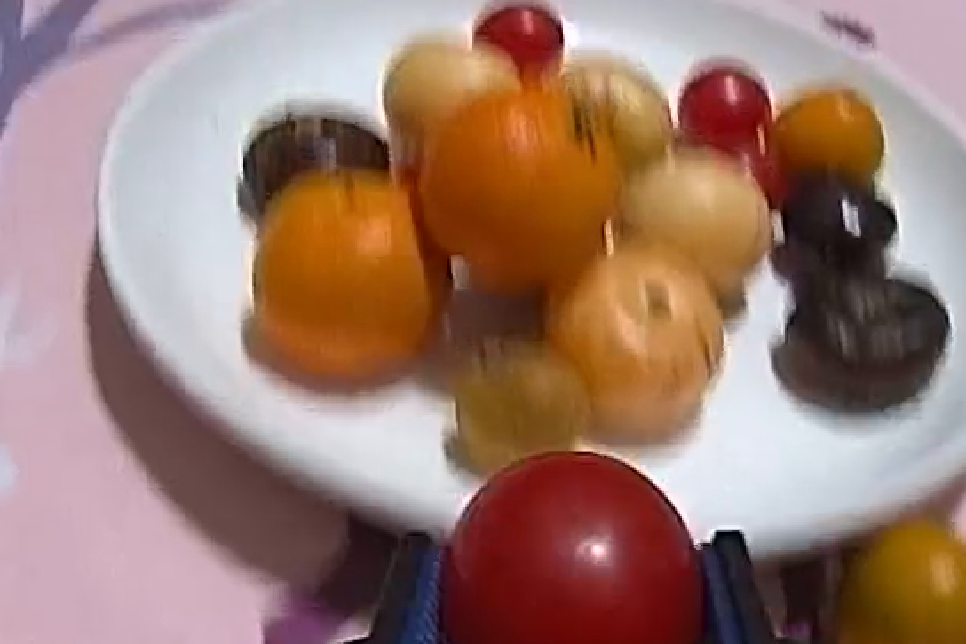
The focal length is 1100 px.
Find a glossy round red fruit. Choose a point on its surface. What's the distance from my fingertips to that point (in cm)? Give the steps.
Where the fingertips would meet: at (563, 584), depth ≈ 13.1 cm
Glossy round red fruit: at (576, 591), depth ≈ 10.7 cm
Forward = object depth - fingertip depth = 10.7 - 13.1 = -2.4 cm
Right of the fingertips ≈ 0.1 cm
Down from the fingertips ≈ -0.5 cm
Distance = √(forward² + right² + down²) = √((-2.4)² + 0.1² + (-0.5)²) = 2.5 cm
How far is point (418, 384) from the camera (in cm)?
26.2
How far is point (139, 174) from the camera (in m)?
0.270
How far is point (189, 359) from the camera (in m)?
0.219
